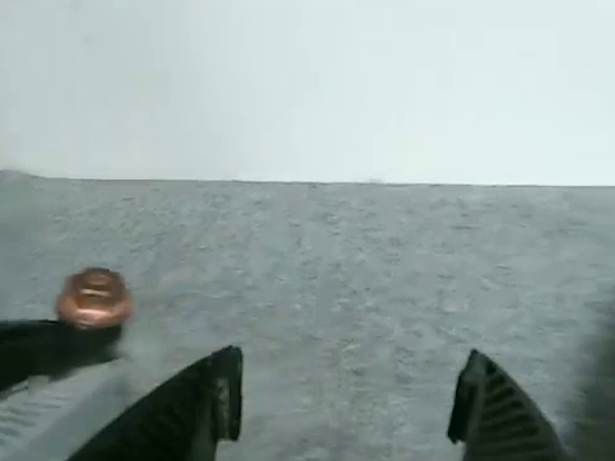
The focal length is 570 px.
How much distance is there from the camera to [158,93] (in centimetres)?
55.7

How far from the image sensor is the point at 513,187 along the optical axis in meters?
0.459

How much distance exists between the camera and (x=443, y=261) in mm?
388

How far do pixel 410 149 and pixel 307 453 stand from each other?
0.289 m

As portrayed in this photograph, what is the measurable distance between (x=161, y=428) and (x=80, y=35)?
0.547 meters

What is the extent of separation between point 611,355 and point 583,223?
0.433 feet

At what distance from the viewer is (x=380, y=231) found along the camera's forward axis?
439mm

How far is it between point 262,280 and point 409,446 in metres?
0.176

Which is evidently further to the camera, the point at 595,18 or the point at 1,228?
the point at 1,228

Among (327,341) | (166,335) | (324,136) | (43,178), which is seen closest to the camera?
(327,341)

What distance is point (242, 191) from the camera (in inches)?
21.56

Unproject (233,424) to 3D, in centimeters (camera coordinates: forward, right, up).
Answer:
(11.1, -1.5, -3.8)

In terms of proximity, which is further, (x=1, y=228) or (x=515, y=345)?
(x=1, y=228)

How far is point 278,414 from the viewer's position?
0.964ft

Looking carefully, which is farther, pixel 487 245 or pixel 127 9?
pixel 127 9

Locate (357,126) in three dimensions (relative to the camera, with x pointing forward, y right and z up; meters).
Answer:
(0.493, 0.042, 0.088)

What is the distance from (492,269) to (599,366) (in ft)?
0.321

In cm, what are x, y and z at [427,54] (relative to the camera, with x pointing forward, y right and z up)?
(44.0, 8.9, 13.2)

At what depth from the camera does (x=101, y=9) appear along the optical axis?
0.532m

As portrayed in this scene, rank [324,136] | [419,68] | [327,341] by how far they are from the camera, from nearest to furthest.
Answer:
[327,341]
[419,68]
[324,136]

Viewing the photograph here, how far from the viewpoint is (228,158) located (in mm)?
564

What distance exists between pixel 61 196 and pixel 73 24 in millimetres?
180

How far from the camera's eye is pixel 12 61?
24.03 inches
